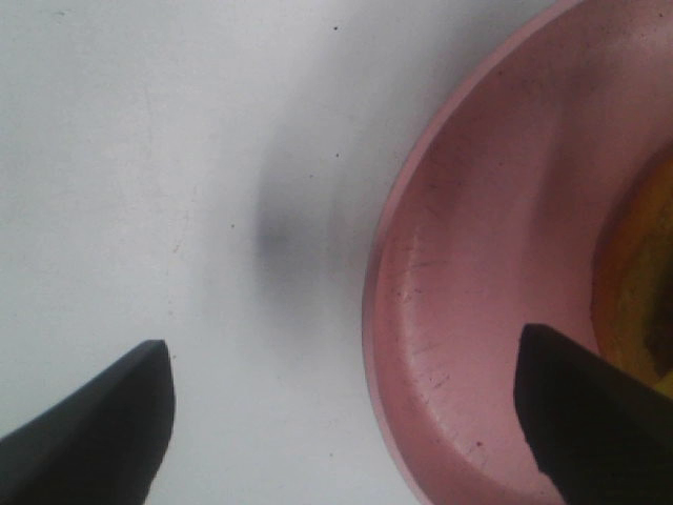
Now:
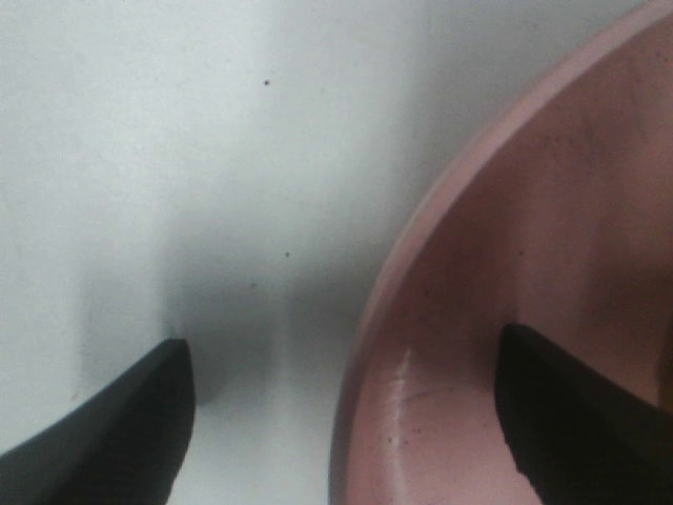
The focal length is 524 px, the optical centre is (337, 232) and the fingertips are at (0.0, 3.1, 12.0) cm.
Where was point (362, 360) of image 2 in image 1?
[382, 240]
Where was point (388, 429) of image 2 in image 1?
[399, 286]
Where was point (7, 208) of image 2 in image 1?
[147, 104]
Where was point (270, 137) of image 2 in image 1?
[334, 67]
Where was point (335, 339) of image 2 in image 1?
[365, 220]
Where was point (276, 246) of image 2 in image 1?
[329, 148]
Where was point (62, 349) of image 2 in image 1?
[172, 213]
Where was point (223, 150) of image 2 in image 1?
[299, 76]
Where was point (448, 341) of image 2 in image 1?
[444, 224]
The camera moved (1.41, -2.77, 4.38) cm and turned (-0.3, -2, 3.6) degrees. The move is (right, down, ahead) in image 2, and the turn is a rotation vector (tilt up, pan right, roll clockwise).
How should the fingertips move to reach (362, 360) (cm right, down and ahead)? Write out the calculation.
Same point in image 1: (382, 240)
Lens distortion: small
Without the rotation = (382, 240) rotated by (0.3, 2, -3.6) degrees = (401, 234)
Shift in y = 234 - 360 = -126 px
Pixels from centre = 234 - 232 = 2 px
Depth = (focal length * move down - pixels from centre * move ahead) / shift = (524 * (-2.77) - 2 * 4.38) / (-126) = (-1451.48 - 8.76) / (-126) = -1460.24 / (-126) = 11.6 cm
Right of the camera = (x - centre x) * depth / focal length = (362 - 337) * 11.6 / 524 = 0.6 cm
Down from the camera = (y - centre y) * depth / focal length = (360 - 232) * 11.6 / 524 = 2.8 cm
Offset = (right, down, depth) - fingertips = (0.6, 2.8, 11.6) - (0.0, 3.1, 12.0) = (0.6, -0.3, -0.4) cm
Between the fingers? yes
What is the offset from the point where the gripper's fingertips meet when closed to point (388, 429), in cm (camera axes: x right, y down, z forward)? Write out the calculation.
Same point in image 1: (399, 286)
Lens distortion: small
Without the rotation = (399, 286) rotated by (0.3, 2, -3.6) degrees = (421, 279)
Shift in y = 279 - 429 = -150 px
Pixels from centre = 279 - 232 = 47 px
Depth = (focal length * move down - pixels from centre * move ahead) / shift = (524 * (-2.77) - 47 * 4.38) / (-150) = (-1451.48 - 205.86) / (-150) = -1657.34 / (-150) = 11.0 cm
Right of the camera = (x - centre x) * depth / focal length = (388 - 337) * 11.0 / 524 = 1.1 cm
Down from the camera = (y - centre y) * depth / focal length = (429 - 232) * 11.0 / 524 = 4.1 cm
Offset = (right, down, depth) - fingertips = (1.1, 4.1, 11.0) - (0.0, 3.1, 12.0) = (1.1, 1.0, -1.0) cm
Between the fingers? yes
